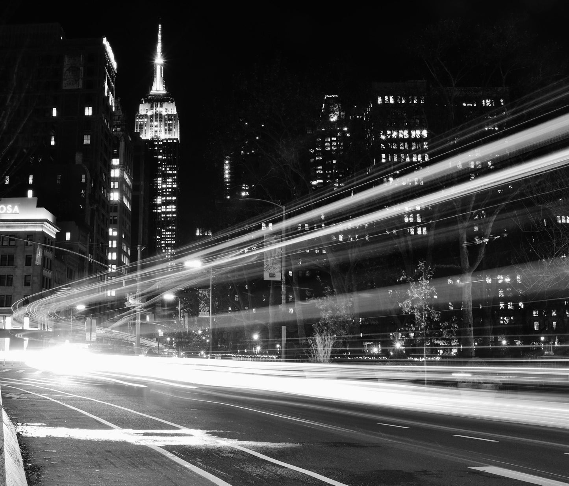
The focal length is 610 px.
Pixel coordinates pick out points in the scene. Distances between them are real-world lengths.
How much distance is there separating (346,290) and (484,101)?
1528cm

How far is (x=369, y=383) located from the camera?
79.4 feet

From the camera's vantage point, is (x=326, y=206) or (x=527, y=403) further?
(x=326, y=206)

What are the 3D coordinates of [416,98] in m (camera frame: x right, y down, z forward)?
(7.15, -7.83, 32.81)

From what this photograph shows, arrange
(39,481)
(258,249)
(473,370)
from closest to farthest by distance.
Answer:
(39,481) → (473,370) → (258,249)

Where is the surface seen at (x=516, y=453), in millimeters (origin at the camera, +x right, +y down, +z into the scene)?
(3865, 3494, 10094)

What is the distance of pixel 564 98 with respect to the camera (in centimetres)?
2731

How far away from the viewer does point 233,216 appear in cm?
4862

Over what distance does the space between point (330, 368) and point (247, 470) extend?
807 inches

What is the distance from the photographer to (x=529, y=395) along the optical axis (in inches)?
760

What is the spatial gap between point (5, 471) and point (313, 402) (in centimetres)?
1595

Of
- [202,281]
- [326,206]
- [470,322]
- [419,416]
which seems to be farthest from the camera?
[202,281]

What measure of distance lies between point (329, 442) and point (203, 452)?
100 inches

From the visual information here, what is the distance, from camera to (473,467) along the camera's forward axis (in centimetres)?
871

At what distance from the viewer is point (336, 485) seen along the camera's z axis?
7199 mm

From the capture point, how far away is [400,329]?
39.2 meters

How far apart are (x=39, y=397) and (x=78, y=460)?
36.4ft

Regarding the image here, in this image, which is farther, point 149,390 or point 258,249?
point 258,249

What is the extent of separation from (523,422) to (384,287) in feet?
94.4

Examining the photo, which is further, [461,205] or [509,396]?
[461,205]

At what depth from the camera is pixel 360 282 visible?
152ft

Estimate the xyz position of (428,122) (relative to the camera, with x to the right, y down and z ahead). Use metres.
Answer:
(7.70, -6.46, 32.50)

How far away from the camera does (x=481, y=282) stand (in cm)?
4369
